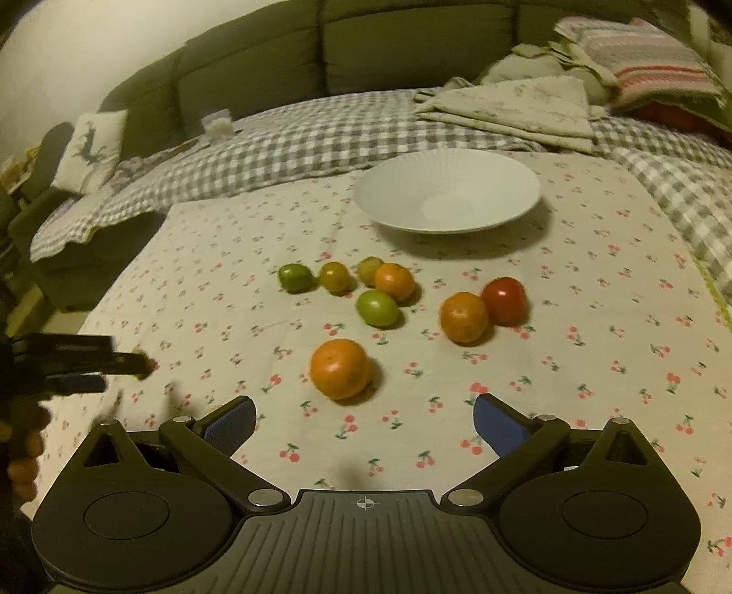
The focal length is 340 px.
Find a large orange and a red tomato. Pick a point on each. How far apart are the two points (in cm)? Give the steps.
Large orange: at (340, 368), depth ~ 22.0 cm
Red tomato: at (504, 300), depth ~ 23.9 cm
Difference across the image ~ 12.8 cm
Depth difference = 23.9 - 22.0 = 1.9 cm
Straight-line distance = sqrt(difference across the image**2 + depth difference**2) = sqrt(12.8**2 + 1.9**2) = 12.9 cm
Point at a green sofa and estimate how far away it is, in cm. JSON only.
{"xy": [366, 60], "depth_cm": 79.9}
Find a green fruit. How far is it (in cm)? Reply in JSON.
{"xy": [378, 309], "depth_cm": 26.7}
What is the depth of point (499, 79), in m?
0.581
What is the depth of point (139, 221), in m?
0.645
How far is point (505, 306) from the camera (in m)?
0.239
